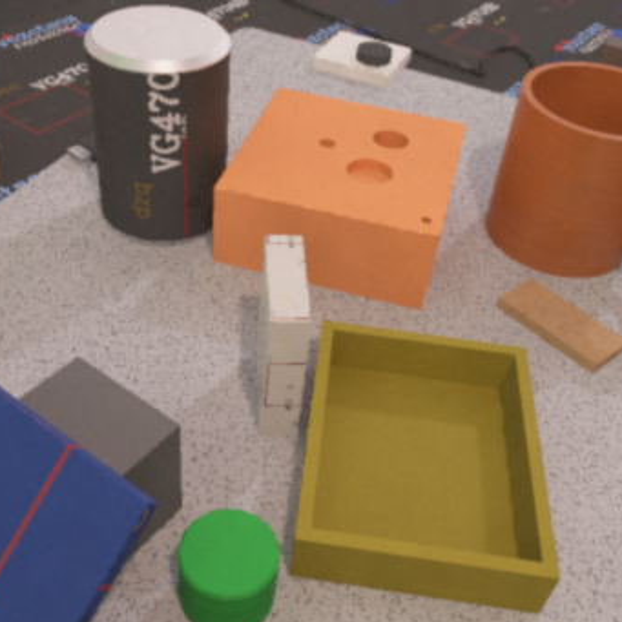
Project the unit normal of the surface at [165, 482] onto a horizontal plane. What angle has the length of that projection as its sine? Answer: Around 90°
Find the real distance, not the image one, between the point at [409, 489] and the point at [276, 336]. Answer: Around 9cm
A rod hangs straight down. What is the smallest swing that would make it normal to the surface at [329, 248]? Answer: Around 90°
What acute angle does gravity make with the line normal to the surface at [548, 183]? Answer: Around 89°
